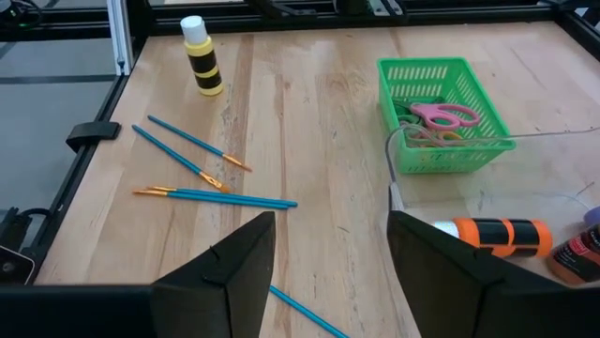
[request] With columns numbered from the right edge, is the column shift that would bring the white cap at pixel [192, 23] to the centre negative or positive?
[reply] negative
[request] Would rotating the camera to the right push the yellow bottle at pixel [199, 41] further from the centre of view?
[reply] yes
